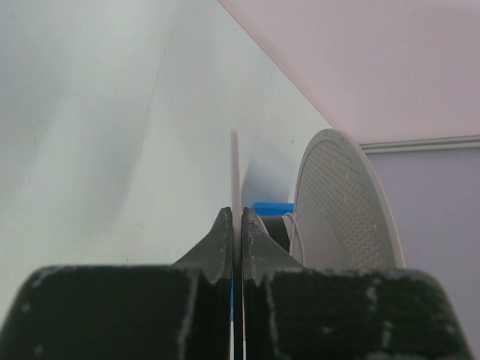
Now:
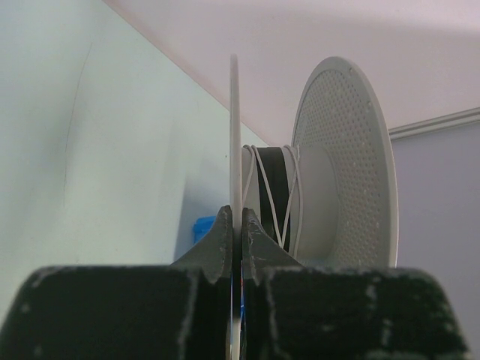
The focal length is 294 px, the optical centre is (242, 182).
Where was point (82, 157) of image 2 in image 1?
[157, 132]
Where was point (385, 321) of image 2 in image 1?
on the gripper
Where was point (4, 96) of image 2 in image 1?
[98, 70]
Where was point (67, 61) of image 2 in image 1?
[155, 37]
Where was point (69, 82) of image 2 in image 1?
[154, 58]
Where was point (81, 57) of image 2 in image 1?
[167, 33]
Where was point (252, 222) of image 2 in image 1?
on the gripper
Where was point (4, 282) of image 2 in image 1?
[83, 237]
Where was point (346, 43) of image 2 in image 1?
[455, 33]
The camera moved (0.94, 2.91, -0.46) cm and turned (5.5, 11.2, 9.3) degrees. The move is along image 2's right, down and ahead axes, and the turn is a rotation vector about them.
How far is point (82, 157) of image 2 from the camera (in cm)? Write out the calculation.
In image 1: (157, 132)
Lens distortion: small
Without the rotation = (157, 132) rotated by (-5.5, -11.2, -9.3) degrees = (86, 178)
Shift in y = 178 − 157 = 21 px
Pixels from centre = 178 − 182 = -4 px
Depth = (focal length × move down − pixels from centre × move ahead) / shift = (294 × 2.91 − (-4) × (-0.46)) / 21 = (855.54 − 1.84) / 21 = 853.7 / 21 = 40.7 cm
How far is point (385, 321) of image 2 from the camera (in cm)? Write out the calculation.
In image 1: it moves with the camera, so can't triangulate
Estimated depth ≈ 3.1 cm
